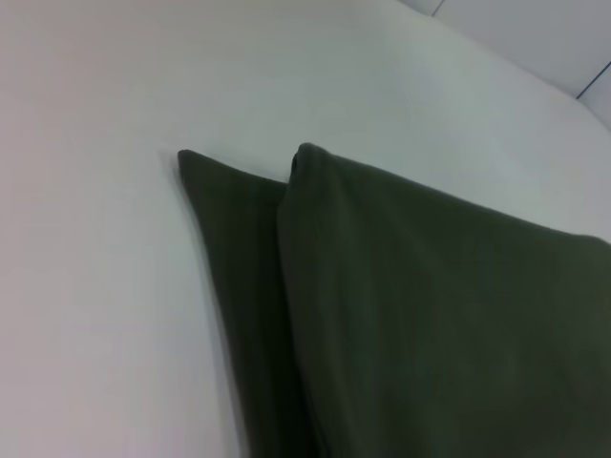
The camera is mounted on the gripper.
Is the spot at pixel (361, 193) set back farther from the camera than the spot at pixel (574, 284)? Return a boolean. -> False
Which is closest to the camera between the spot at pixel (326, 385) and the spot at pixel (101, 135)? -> The spot at pixel (326, 385).
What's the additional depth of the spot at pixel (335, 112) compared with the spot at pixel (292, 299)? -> 19.6 centimeters.
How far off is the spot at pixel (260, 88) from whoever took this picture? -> 42.2 centimeters.
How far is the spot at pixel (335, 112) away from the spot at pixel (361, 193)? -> 10.8 centimeters.
